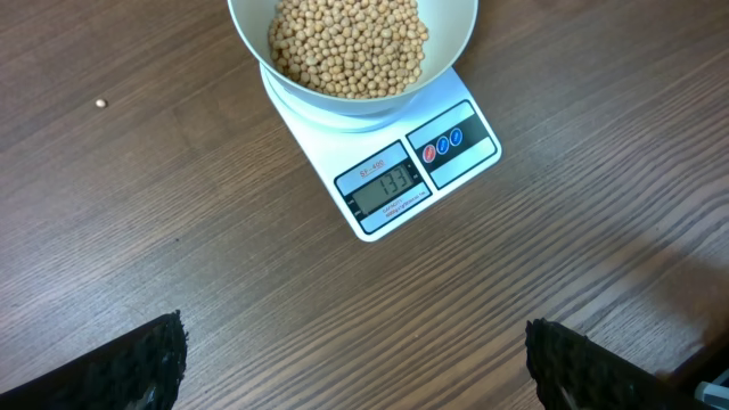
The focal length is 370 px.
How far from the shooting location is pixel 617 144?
362 millimetres

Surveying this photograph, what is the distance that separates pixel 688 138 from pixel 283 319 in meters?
0.43

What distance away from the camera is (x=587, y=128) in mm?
361

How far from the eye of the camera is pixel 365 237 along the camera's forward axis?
309 millimetres

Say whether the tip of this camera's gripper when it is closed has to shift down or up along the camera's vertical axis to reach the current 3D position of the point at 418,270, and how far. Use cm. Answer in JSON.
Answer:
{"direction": "down", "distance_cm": 2.3}

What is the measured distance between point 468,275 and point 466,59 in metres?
0.21

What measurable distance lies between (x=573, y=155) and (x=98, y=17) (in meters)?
0.46

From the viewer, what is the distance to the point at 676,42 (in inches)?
15.13

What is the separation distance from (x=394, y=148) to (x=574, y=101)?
19.6cm

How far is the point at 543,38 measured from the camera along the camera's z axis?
37.0 centimetres

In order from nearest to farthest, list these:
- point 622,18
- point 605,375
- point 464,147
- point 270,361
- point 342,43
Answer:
point 605,375, point 342,43, point 270,361, point 464,147, point 622,18

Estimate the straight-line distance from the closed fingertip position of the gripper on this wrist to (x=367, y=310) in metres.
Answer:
0.23

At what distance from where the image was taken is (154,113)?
0.32 meters

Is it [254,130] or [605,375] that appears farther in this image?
[254,130]

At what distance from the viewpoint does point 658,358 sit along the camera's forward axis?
0.34 metres

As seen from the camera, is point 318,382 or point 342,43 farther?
point 318,382

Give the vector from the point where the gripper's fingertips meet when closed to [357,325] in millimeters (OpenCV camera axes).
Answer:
(-6, 68, 220)

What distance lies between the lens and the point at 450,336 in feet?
1.05

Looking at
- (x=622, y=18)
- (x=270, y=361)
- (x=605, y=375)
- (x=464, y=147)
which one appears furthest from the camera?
(x=622, y=18)

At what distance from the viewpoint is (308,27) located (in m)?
0.28

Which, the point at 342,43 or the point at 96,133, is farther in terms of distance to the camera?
the point at 96,133

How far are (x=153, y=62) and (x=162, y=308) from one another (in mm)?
215

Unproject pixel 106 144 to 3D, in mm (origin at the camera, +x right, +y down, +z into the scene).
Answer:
(-222, -53, 314)

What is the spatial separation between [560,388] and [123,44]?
402 mm

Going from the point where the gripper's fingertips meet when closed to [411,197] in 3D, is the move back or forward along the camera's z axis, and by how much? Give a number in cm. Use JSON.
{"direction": "forward", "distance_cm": 22.0}

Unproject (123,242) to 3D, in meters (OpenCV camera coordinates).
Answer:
(-0.201, 0.030, 0.305)

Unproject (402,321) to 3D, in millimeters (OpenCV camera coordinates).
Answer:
(32, 100, 319)
